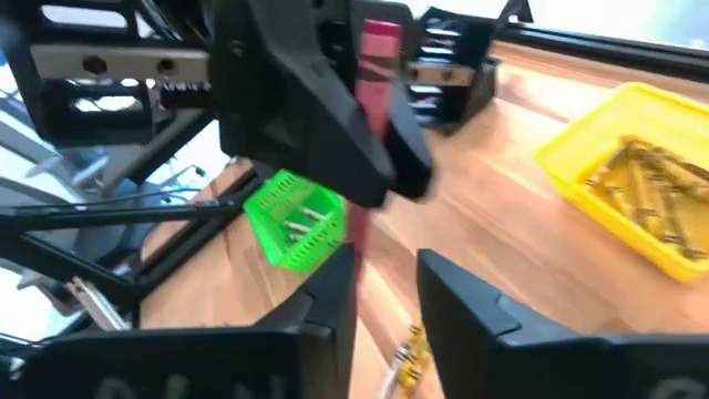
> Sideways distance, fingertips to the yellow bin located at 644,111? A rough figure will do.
right by 24cm
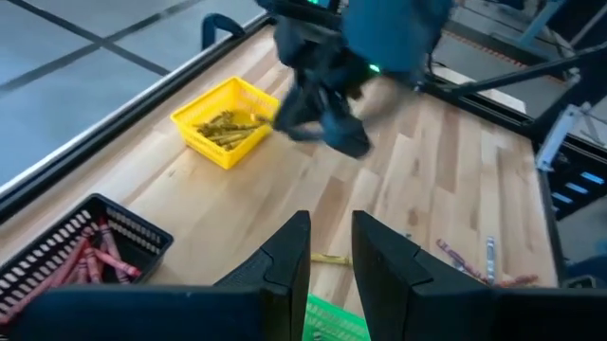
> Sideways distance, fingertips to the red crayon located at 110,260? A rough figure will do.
left by 23cm
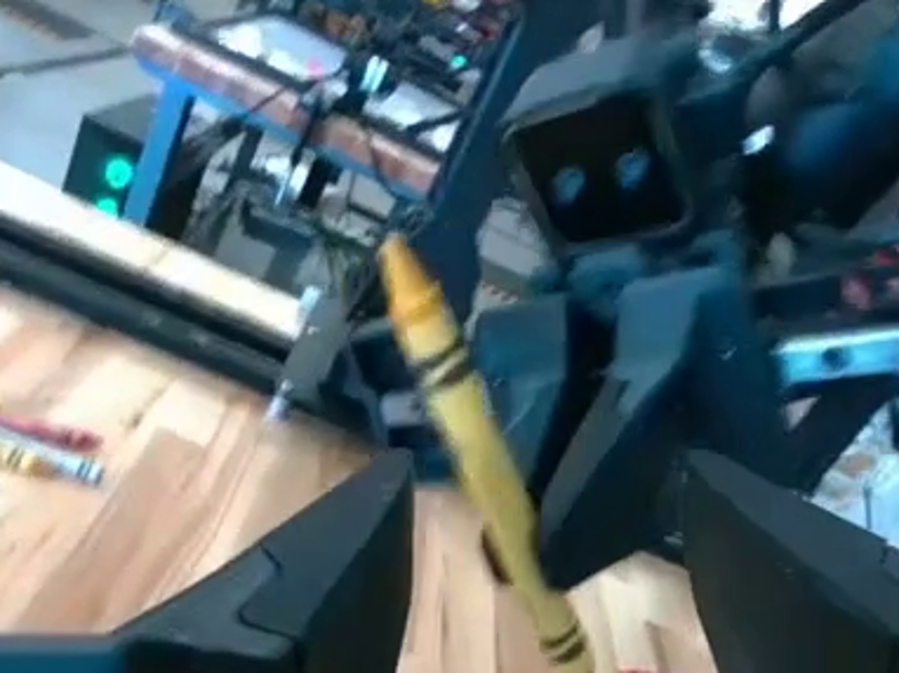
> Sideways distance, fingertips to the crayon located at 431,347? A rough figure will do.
left by 2cm
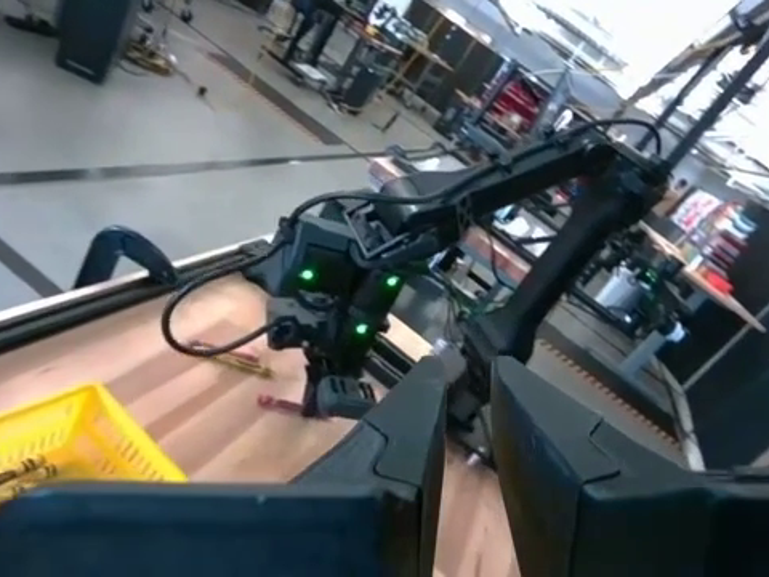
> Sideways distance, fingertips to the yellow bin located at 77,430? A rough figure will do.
left by 28cm
